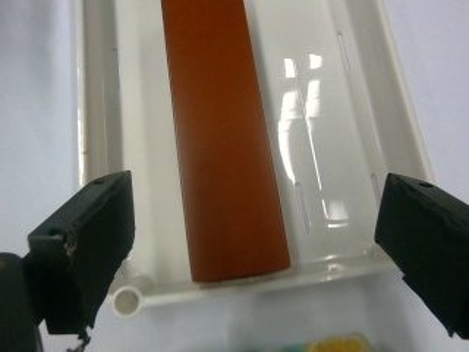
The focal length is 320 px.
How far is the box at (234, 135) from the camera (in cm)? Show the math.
Actual size ≈ 4.8 cm
Edges: (176, 142), (267, 132)
Apparent size = sqrt((267 - 176)^2 + (142 - 132)^2) = 92 px
Distance from the camera = focal length * actual size / apparent size = 320 * 4.8 / 92 = 16.7 cm
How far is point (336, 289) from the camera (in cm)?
20.9
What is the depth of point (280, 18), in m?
0.250
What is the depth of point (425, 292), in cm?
7.6
